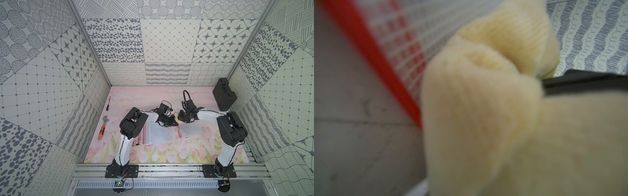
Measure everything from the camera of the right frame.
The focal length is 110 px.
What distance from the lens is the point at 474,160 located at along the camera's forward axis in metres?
0.064

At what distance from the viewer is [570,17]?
452 millimetres

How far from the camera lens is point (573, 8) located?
44.2 cm

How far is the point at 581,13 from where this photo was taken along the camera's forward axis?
0.434 m

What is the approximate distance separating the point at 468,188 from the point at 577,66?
67.3 cm

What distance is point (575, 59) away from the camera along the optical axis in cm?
49.0

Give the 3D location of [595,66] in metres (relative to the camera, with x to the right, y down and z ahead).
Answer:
(0.535, -0.115, 0.461)

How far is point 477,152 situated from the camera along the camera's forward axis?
0.209ft

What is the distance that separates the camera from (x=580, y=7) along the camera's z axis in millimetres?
432

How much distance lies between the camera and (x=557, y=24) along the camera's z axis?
1.583 feet

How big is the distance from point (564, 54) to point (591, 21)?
0.130 metres

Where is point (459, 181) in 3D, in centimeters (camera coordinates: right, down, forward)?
(-0.6, 4.7, 6.4)

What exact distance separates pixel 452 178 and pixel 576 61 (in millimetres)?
677

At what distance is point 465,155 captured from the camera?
0.065 m

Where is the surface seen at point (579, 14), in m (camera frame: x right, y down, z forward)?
(0.439, -0.303, 0.437)
